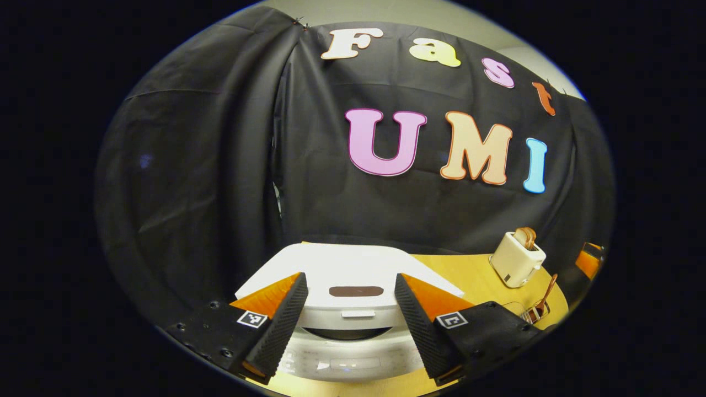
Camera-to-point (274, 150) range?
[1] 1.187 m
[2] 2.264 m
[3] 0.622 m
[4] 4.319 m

[3] 0.622 m

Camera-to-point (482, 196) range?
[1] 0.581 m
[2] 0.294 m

[1] 0.581 m

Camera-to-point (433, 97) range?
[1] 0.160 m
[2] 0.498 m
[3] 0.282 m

[2] 0.498 m

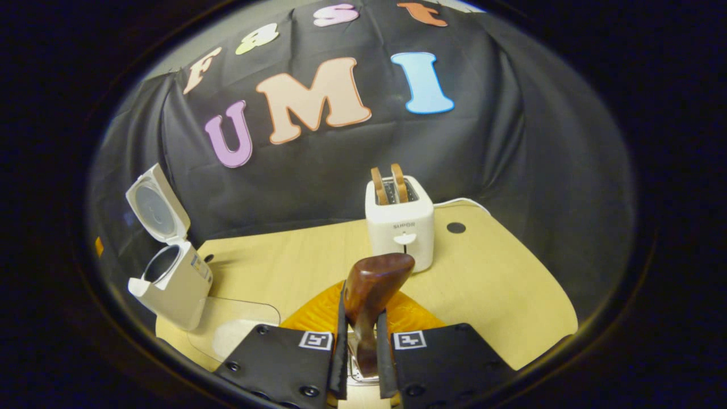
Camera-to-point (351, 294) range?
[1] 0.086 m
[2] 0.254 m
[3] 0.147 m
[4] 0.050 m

[1] 0.086 m

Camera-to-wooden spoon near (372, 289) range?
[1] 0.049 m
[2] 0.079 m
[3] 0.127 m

[2] 0.079 m

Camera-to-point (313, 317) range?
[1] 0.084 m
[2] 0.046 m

[1] 0.084 m

